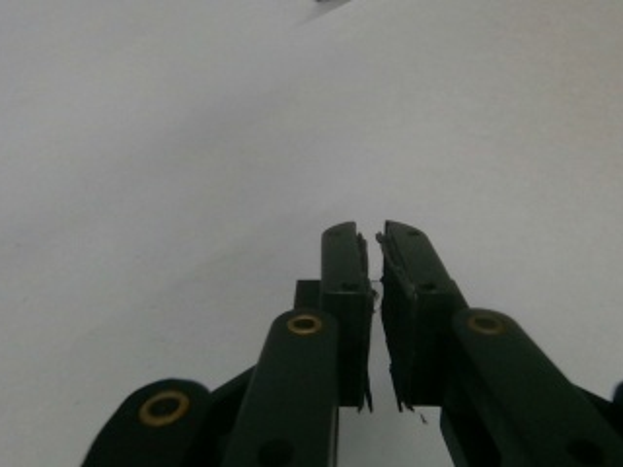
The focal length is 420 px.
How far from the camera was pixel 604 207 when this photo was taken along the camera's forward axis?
0.153m

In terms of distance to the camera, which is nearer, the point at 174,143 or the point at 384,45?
the point at 174,143

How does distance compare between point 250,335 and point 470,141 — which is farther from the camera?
point 470,141

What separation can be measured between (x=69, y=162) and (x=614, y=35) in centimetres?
24.0

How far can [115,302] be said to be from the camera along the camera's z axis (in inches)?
5.46

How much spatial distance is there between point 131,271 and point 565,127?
174mm

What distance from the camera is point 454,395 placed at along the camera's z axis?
71 mm

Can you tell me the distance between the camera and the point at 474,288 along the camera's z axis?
0.140 meters

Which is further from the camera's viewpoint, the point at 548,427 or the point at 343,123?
the point at 343,123

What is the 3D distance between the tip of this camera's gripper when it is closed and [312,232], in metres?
0.039

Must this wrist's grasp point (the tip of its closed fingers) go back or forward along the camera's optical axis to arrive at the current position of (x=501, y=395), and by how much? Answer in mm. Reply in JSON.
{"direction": "back", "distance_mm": 59}

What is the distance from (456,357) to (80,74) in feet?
0.597

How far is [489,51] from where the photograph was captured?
0.601 ft

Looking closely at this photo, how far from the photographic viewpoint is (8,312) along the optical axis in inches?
5.41

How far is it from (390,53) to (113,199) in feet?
0.418

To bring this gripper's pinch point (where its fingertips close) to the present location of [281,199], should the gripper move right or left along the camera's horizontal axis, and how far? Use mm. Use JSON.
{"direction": "left", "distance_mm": 25}

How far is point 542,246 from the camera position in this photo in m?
0.146

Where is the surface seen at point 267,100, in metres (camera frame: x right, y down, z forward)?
(-0.018, -0.054, 0.172)

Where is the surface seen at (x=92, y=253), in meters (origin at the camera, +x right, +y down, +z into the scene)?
(-0.074, 0.007, 0.145)

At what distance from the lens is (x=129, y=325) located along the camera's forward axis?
13.6 cm

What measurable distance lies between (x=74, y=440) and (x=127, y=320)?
0.118 ft

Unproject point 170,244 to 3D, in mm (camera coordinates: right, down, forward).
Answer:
(-48, 4, 147)

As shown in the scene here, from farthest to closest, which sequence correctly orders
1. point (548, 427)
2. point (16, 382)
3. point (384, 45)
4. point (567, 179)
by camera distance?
point (384, 45) > point (567, 179) > point (16, 382) > point (548, 427)

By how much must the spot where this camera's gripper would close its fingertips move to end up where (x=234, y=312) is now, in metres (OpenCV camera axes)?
(-0.039, 0.018, 0.024)

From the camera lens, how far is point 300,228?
0.489 feet

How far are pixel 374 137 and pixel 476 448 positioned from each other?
0.123 m

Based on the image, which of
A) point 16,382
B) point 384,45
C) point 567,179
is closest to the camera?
point 16,382
